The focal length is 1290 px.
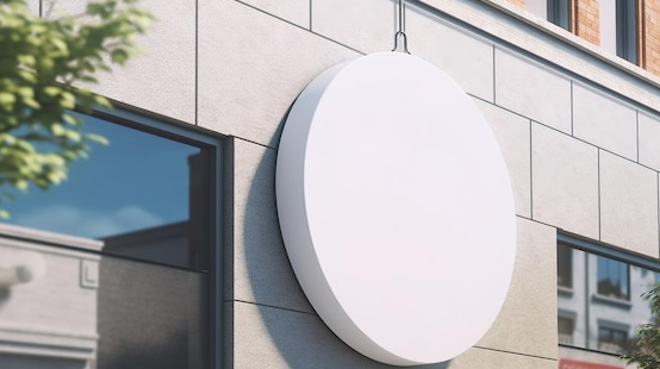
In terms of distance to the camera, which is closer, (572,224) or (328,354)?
(328,354)

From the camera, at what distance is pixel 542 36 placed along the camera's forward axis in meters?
16.2

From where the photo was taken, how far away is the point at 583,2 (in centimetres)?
1754

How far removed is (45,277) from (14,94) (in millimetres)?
4834

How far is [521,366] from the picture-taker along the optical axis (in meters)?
14.8

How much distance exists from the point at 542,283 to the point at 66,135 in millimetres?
10660

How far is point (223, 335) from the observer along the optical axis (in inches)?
453

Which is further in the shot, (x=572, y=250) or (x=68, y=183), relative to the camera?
(x=572, y=250)

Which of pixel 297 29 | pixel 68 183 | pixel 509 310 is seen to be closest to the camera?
pixel 68 183

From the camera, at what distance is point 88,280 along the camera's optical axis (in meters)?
10.4

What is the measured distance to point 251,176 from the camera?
11.9 metres

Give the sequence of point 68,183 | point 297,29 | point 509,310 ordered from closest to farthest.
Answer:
1. point 68,183
2. point 297,29
3. point 509,310

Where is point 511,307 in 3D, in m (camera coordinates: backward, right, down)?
(-14.82, 2.09, 1.42)

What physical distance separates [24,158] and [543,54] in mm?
11535

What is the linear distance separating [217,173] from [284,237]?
89cm

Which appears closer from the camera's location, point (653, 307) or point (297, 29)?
point (297, 29)

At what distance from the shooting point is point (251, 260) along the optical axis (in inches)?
461

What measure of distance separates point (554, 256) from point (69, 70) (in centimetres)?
1093

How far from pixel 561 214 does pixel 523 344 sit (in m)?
1.88

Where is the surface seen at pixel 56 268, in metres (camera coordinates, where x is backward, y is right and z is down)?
(-10.21, -2.16, 0.66)

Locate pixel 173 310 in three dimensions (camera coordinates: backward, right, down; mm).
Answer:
(-11261, -1365, 1096)

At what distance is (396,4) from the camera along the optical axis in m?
13.8

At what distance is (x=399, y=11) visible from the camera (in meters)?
13.8
